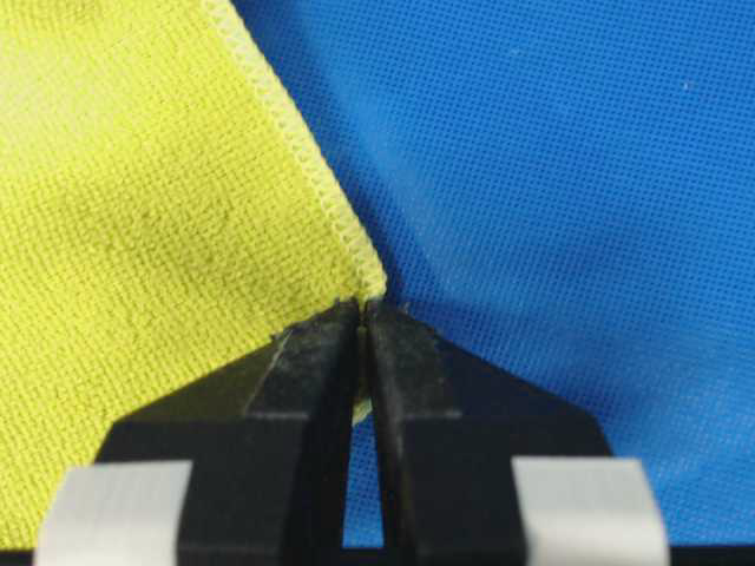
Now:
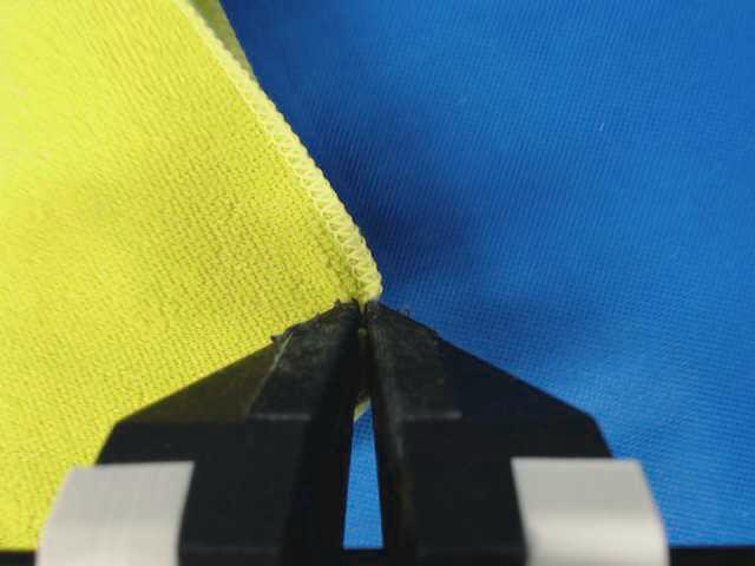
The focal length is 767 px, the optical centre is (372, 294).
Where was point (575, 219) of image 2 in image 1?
[650, 201]
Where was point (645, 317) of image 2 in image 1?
[735, 322]
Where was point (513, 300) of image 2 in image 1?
[574, 299]
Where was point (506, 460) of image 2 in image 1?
on the gripper
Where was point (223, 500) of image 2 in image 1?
on the gripper
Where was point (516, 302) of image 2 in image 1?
[577, 302]
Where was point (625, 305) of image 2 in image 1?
[711, 307]
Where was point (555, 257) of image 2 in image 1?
[625, 247]
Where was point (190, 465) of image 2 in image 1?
on the gripper
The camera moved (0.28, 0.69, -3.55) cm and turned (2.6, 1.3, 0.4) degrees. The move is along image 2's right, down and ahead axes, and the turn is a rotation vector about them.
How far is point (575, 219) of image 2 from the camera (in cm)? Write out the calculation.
In image 1: (650, 201)
Lens distortion: small
Corrected for the turn = (650, 201) rotated by (-2.6, -1.3, -0.4) degrees = (629, 235)
Shift in x = 629 - 575 = 54 px
Pixels from centre = 629 - 372 = 257 px
Depth = (focal length * move right - pixels from centre * move ahead) / shift = (767 * 0.28 - 257 * (-3.55)) / 54 = (214.76 - (-912.35)) / 54 = 1127.11 / 54 = 20.9 cm
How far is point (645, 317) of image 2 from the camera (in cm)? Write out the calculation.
In image 1: (735, 322)
Lens distortion: small
Corrected for the turn = (735, 322) rotated by (-2.6, -1.3, -0.4) degrees = (715, 354)
Shift in x = 715 - 645 = 70 px
Pixels from centre = 715 - 372 = 343 px
Depth = (focal length * move right - pixels from centre * move ahead) / shift = (767 * 0.28 - 343 * (-3.55)) / 70 = (214.76 - (-1217.65)) / 70 = 1432.41 / 70 = 20.5 cm
